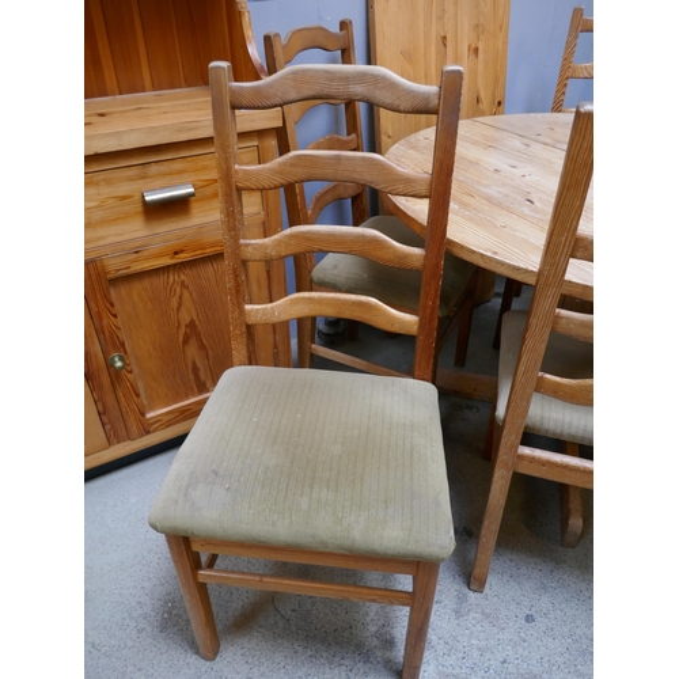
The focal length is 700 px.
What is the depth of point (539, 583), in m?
1.63
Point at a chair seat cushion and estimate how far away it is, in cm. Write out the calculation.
Location: (313, 465)
Edge pixels: (174, 462), (446, 473)
Span in the image = sqrt((446 - 174)^2 + (473 - 462)^2) = 272 px
Actual span: about 47.5 cm
Depth = focal length * actual span / span in the image = 700 * 47.5 / 272 = 122.2 cm
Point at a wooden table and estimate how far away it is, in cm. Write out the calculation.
Location: (497, 205)
Edge pixels: (489, 398), (500, 116)
Span in the image = sqrt((500 - 489)^2 + (398 - 116)^2) = 282 px
Actual span: about 63.7 cm
Depth = focal length * actual span / span in the image = 700 * 63.7 / 282 = 158.1 cm
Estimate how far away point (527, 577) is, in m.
1.64
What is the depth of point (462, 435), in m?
2.04
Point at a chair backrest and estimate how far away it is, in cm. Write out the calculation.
Location: (554, 283)
Edge pixels: (514, 448), (590, 103)
Span in the image = sqrt((590 - 514)^2 + (448 - 103)^2) = 353 px
Actual span: about 58.8 cm
Depth = focal length * actual span / span in the image = 700 * 58.8 / 353 = 116.6 cm
